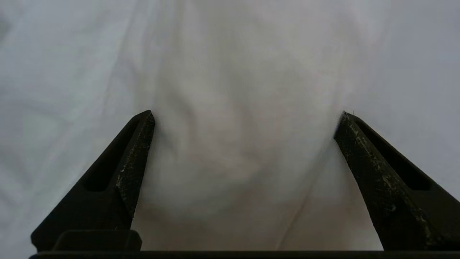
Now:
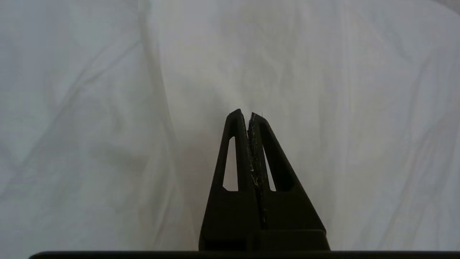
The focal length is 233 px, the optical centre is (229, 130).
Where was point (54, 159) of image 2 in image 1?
[112, 35]
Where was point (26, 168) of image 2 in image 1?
[82, 40]
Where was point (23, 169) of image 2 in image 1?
[80, 40]
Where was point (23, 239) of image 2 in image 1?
[72, 115]
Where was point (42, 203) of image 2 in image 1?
[94, 80]
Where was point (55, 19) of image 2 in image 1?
out of view
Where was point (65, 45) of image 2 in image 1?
out of view
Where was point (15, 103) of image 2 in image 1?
out of view
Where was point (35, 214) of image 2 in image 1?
[85, 90]
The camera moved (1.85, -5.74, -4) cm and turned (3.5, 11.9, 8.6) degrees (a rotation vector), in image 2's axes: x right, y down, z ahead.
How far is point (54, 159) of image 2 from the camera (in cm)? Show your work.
In image 1: (112, 35)
Lens distortion: small
Without the rotation = (112, 35) rotated by (-3.5, -11.9, -8.6) degrees = (33, 63)
Parallax in y = 63 - 159 = -96 px
Pixels from centre = 63 - 130 = -67 px
Depth = (focal length × move down - pixels from centre × move ahead) / parallax = (233 × (-5.74) - (-67) × (-4)) / (-96) = (-1337.42 - 268) / (-96) = -1605.42 / (-96) = 16.7 cm
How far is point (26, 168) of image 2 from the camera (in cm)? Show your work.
In image 1: (82, 40)
Lens distortion: small
Without the rotation = (82, 40) rotated by (-3.5, -11.9, -8.6) degrees = (-6, 72)
Parallax in y = 72 - 168 = -96 px
Pixels from centre = 72 - 130 = -58 px
Depth = (focal length × move down - pixels from centre × move ahead) / parallax = (233 × (-5.74) - (-58) × (-4)) / (-96) = (-1337.42 - 232) / (-96) = -1569.42 / (-96) = 16.3 cm
